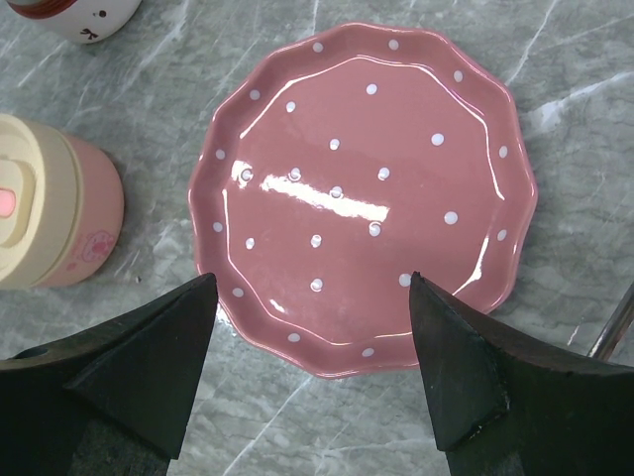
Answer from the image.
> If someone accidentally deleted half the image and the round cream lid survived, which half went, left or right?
Right.
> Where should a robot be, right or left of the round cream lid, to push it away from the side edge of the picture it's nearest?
Left.
